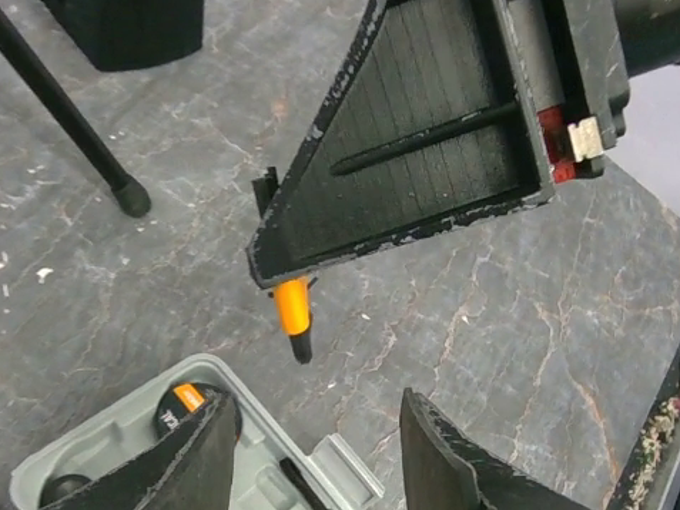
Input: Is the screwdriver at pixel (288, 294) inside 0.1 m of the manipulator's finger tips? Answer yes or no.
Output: yes
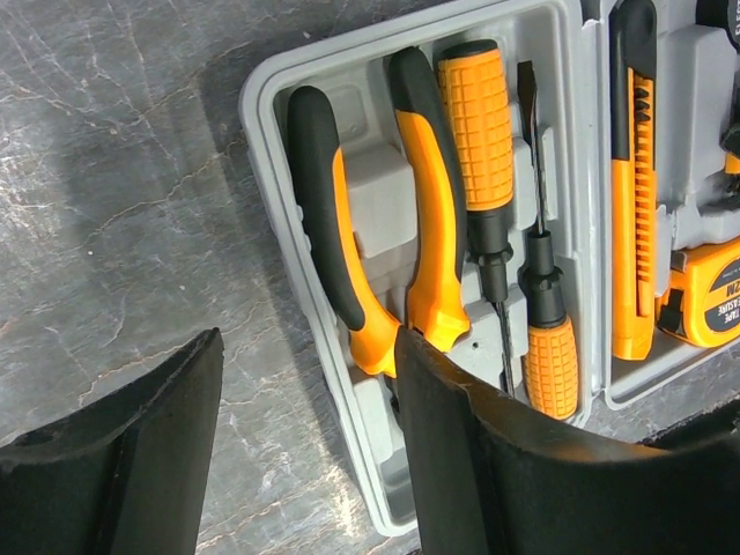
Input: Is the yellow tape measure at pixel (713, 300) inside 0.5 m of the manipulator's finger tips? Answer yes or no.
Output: yes
